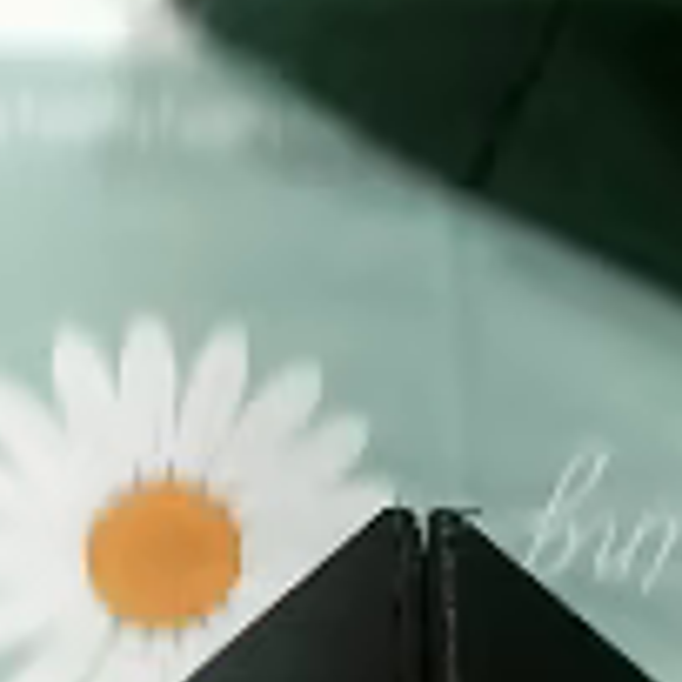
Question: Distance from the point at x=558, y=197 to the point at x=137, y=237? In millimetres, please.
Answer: Approx. 117 millimeters.

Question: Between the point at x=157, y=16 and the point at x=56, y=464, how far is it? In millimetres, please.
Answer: Approx. 116 millimeters.

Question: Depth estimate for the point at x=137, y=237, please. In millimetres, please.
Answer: Approx. 400 millimeters.

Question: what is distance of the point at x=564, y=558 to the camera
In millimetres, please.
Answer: Approx. 427 millimeters.

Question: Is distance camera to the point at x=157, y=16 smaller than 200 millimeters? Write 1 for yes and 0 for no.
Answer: 0

